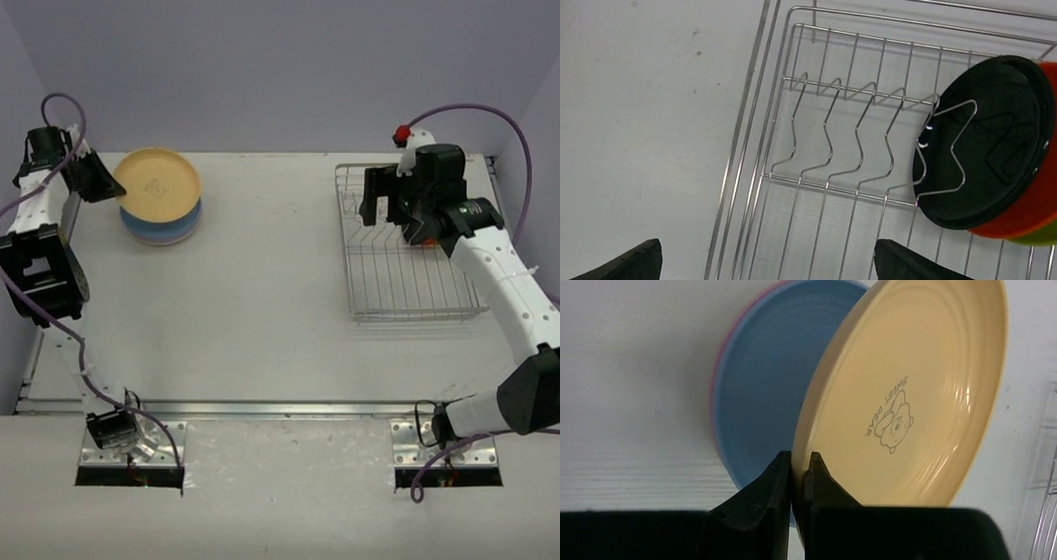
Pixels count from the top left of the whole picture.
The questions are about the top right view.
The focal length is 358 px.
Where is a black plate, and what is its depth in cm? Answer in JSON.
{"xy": [984, 146], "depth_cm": 30.8}
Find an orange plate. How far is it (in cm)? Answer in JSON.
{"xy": [1021, 218], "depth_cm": 27.5}
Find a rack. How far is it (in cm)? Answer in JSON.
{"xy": [740, 200], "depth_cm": 40.0}
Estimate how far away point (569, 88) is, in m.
0.433
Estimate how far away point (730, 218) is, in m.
0.398
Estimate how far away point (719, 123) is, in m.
0.410
